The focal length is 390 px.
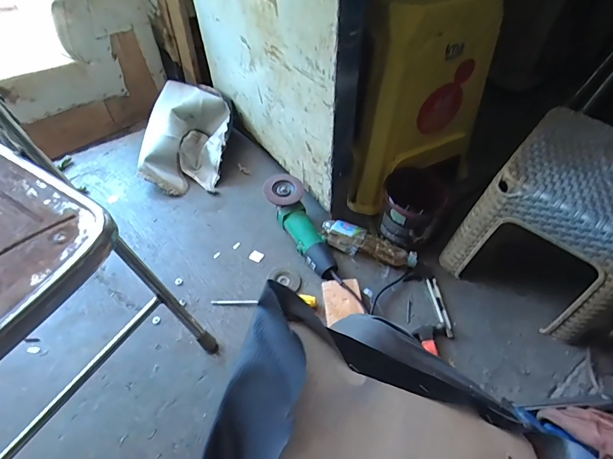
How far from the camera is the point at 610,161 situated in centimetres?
71.8

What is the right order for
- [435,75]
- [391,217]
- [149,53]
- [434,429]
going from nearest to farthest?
[434,429] < [435,75] < [391,217] < [149,53]

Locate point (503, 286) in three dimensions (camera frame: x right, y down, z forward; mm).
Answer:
(449, 129, 882)

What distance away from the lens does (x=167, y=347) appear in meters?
0.767

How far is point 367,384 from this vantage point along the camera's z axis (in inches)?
14.15

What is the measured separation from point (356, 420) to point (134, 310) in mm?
630

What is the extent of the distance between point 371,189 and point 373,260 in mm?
173

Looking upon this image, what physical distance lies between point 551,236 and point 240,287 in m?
0.613

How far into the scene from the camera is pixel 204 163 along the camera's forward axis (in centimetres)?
106.6

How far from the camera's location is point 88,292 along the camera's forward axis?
33.04 inches

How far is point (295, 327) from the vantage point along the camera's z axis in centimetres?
34.8

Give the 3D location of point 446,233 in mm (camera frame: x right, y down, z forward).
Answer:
(355, 12, 984)

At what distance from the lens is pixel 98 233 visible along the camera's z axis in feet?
1.428

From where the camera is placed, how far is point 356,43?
636 millimetres

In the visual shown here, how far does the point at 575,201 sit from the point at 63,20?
130.4 centimetres

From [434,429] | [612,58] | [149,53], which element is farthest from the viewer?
[149,53]

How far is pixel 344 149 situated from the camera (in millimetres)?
799

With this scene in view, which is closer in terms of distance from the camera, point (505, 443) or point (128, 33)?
point (505, 443)

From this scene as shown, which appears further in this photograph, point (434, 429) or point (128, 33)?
point (128, 33)

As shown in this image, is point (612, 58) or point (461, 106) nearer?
point (461, 106)

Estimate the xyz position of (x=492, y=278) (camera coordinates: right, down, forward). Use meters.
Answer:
(0.428, 0.114, 0.893)

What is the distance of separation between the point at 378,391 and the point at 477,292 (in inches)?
23.67

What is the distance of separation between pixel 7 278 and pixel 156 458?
16.92 inches
